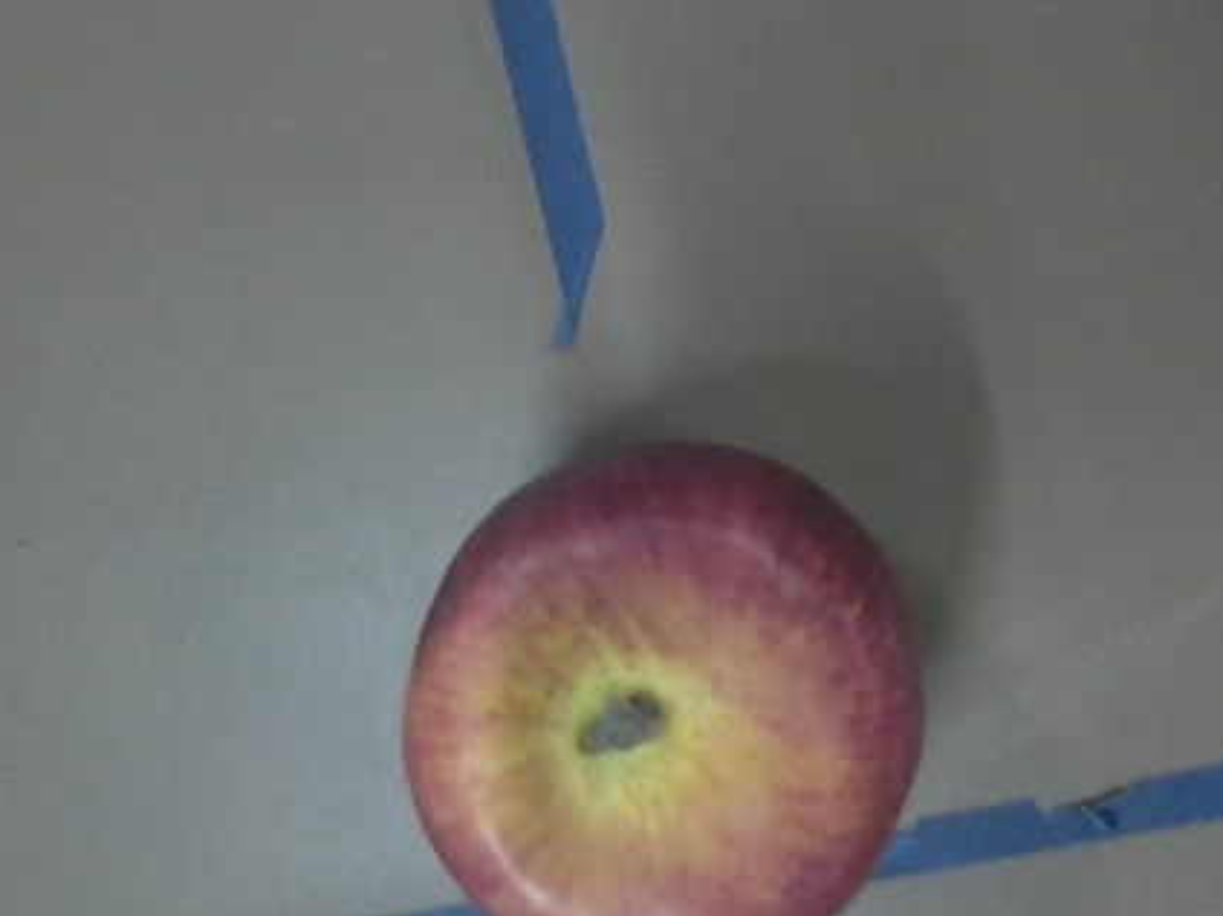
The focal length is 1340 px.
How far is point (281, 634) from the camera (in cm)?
22.9
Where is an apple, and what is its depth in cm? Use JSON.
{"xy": [660, 726], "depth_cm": 16.5}
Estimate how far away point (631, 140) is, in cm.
20.8
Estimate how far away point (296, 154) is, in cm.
21.5
